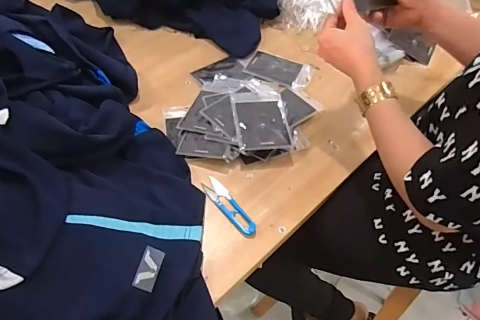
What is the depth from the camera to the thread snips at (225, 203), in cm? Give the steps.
Opposite edges: (204, 184), (254, 237)
Actual size across the line of sight ≈ 11.3 cm
Size in the image = √((254 - 204)² + (237 - 184)²) = 73 px
Focal length ≈ 380 px
Distance = focal length · actual size / size in the image = 380 · 11.3 / 73 = 58.8 cm
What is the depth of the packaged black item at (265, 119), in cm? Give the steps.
Opposite edges: (234, 122), (287, 122)
Actual size across the line of sight ≈ 9.1 cm
Size in the image = 287 - 234 = 53 px
Distance = focal length · actual size / size in the image = 380 · 9.1 / 53 = 65.2 cm
